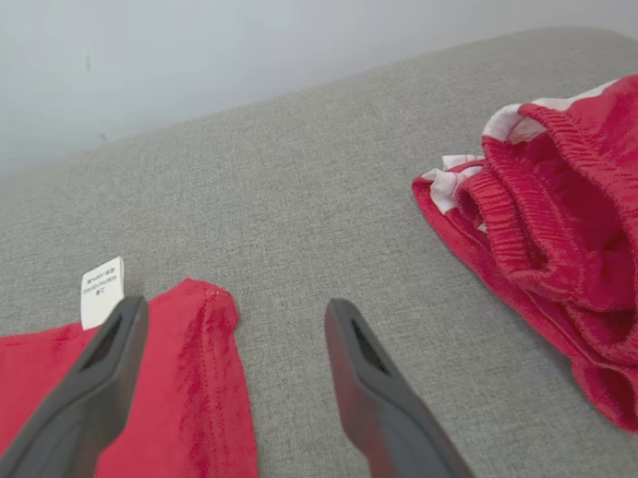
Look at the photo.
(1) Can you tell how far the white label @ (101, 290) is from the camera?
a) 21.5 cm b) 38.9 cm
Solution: a
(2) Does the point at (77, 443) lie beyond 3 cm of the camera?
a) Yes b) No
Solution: a
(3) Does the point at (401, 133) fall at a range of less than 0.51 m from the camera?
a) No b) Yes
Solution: b
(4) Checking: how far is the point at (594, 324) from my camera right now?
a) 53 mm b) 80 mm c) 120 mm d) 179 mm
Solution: d
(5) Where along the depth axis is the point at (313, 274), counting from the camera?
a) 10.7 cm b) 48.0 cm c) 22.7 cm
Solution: c
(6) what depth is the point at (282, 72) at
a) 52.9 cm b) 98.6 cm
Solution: a
